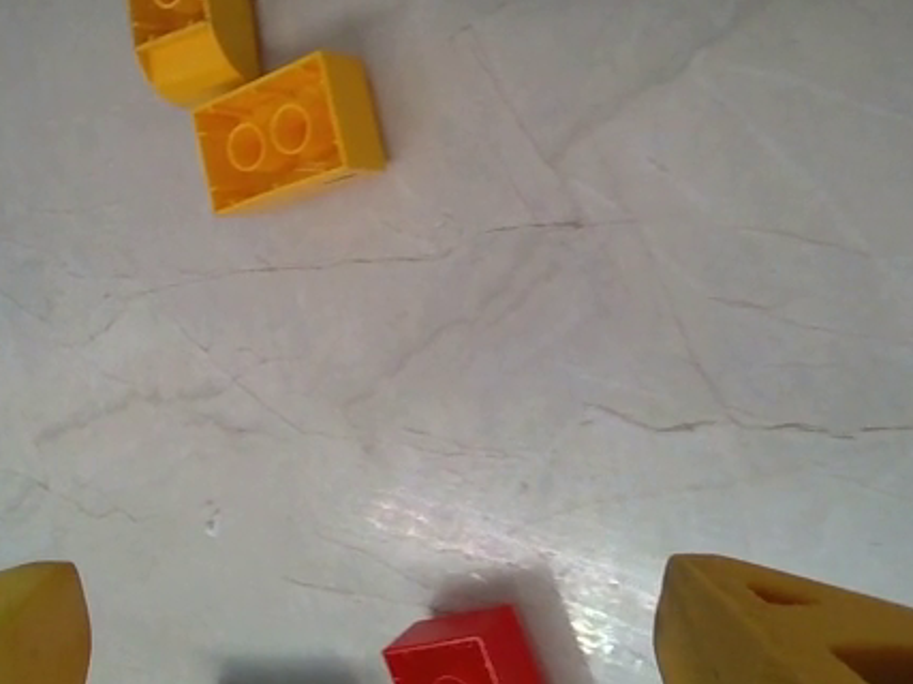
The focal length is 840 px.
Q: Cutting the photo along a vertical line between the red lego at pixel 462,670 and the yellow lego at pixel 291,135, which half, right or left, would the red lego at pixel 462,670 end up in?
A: Right.
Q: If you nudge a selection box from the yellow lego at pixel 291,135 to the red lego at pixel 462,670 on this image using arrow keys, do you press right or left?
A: Right.
